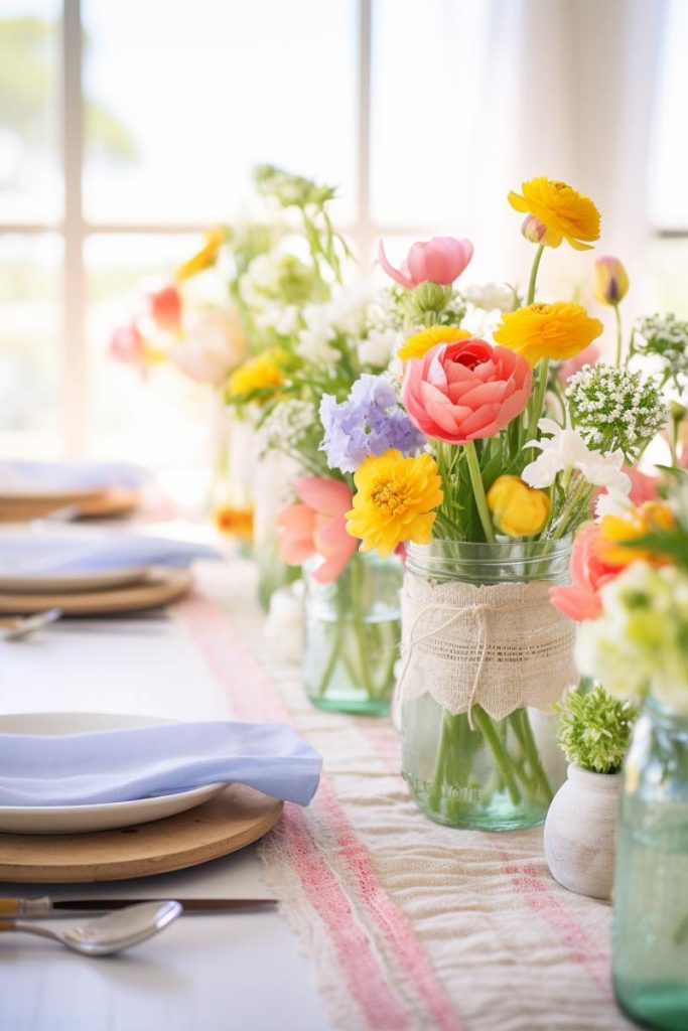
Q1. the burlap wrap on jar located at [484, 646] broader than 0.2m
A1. no

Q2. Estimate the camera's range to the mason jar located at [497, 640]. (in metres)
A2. 1.104

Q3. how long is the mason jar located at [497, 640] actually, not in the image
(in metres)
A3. 0.167

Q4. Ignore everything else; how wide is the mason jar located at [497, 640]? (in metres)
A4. 0.102

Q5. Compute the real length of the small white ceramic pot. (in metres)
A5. 0.067

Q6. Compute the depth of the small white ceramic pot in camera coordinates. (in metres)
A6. 1.023

